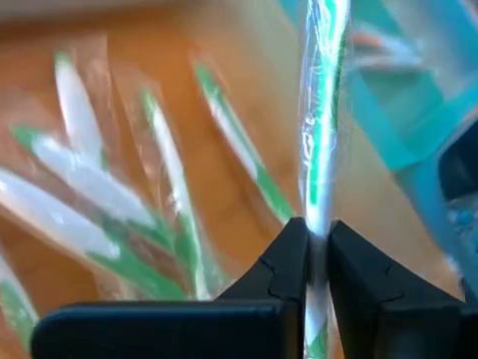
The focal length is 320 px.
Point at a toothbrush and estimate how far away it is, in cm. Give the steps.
Pixel: (70, 230)
Edges: (63, 248), (81, 214)
Size in pixels = √((81 - 63)² + (248 - 214)²) = 38 px
True size ≈ 1.5 cm
Distance = focal length · true size / size in pixels = 320 · 1.5 / 38 = 12.6 cm
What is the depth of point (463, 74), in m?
0.364
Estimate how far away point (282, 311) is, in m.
0.035
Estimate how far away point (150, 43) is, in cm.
19.0
